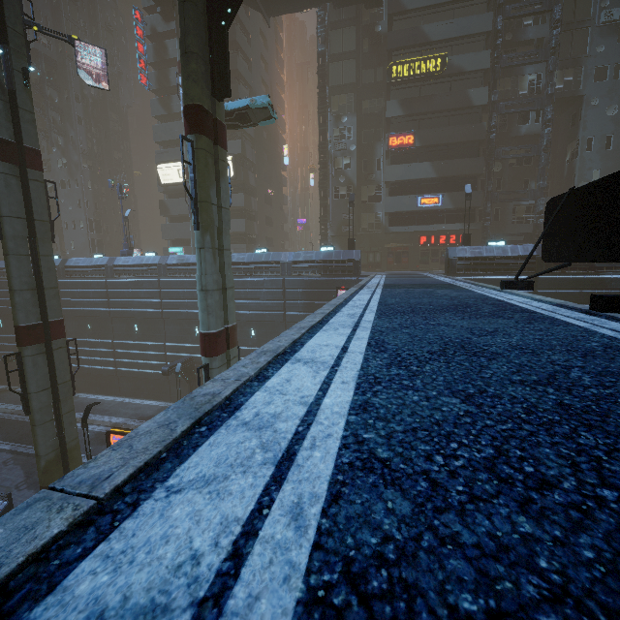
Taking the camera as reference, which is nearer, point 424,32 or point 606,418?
point 606,418

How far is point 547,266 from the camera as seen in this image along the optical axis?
2109cm

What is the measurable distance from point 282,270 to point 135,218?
46214 millimetres

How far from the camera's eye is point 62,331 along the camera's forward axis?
1761 centimetres

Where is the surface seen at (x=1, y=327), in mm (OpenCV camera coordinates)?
(-34245, 1989, 34406)

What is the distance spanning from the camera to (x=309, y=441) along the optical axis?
1.59 metres

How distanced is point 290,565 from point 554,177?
4531 centimetres

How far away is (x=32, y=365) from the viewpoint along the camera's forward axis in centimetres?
1619

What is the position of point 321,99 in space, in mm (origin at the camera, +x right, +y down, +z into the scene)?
(1239, -23428, 34469)

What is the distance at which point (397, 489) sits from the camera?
1237 mm

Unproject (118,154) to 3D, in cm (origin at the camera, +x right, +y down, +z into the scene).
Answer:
(-3229, -2624, 5231)

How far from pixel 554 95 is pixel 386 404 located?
38829 millimetres

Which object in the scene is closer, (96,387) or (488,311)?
(488,311)

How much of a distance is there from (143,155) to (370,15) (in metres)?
67.9

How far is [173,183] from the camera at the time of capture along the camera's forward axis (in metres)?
38.7

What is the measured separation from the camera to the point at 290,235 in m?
66.2

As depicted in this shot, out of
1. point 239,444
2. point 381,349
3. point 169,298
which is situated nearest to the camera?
point 239,444

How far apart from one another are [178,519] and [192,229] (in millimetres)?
31795

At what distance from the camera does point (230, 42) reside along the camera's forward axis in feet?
116

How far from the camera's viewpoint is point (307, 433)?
1.66 metres

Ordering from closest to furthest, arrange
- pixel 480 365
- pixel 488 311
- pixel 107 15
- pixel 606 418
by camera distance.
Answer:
pixel 606 418
pixel 480 365
pixel 488 311
pixel 107 15

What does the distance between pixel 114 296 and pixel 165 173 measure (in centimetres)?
1815

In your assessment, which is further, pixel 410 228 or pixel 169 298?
pixel 410 228
